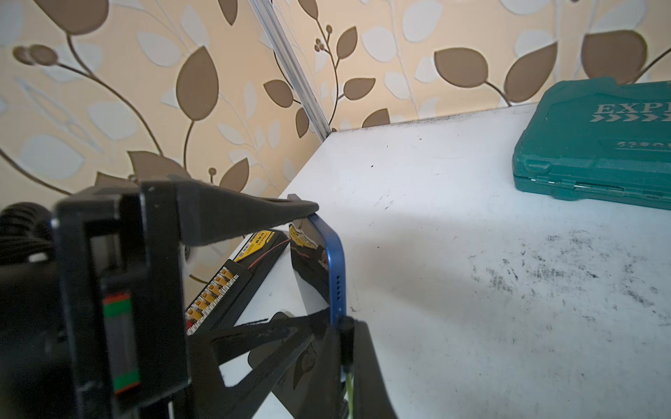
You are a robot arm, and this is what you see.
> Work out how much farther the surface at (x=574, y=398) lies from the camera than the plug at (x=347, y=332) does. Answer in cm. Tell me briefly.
Around 9.7 cm, I think.
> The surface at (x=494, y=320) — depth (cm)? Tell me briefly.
24.1 cm, roughly.
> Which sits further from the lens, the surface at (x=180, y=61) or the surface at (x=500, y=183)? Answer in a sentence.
The surface at (x=180, y=61) is more distant.
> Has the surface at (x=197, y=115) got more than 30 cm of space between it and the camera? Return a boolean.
True
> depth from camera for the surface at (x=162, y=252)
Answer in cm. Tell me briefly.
Roughly 8.4 cm.
